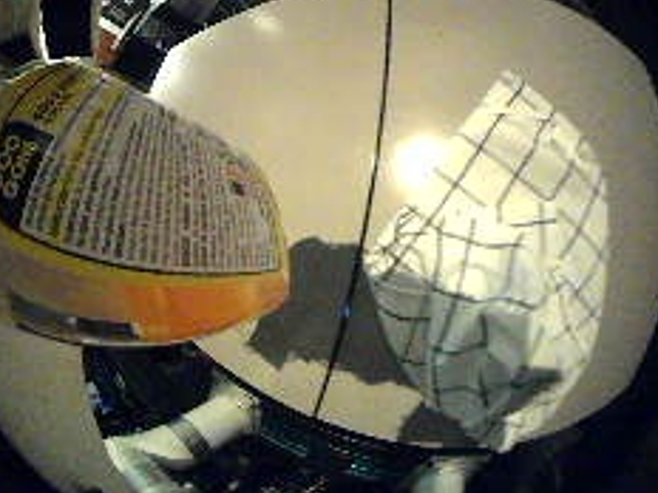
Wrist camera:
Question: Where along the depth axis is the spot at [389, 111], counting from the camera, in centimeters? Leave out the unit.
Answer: 24.7

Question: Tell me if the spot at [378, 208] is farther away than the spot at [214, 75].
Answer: nope

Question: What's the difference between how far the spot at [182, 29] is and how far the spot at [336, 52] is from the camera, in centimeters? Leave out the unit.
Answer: 58.0

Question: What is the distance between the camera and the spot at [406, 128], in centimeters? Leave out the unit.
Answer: 24.2

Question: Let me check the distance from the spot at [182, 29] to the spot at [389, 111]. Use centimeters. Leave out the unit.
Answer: 200.5

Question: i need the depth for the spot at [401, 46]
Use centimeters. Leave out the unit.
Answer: 23.2

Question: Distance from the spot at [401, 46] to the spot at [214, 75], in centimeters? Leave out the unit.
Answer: 44.2

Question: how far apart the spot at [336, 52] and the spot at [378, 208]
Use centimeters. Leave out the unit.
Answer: 27.9

